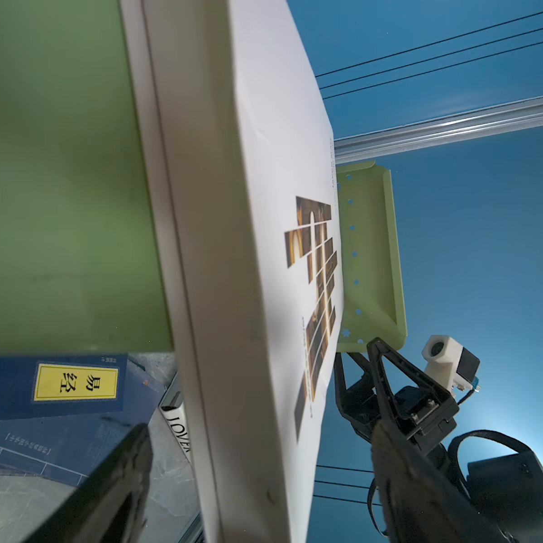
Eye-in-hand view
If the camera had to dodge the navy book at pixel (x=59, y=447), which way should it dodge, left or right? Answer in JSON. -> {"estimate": "right"}
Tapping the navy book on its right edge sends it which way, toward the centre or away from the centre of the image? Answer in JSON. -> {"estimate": "away from the centre"}
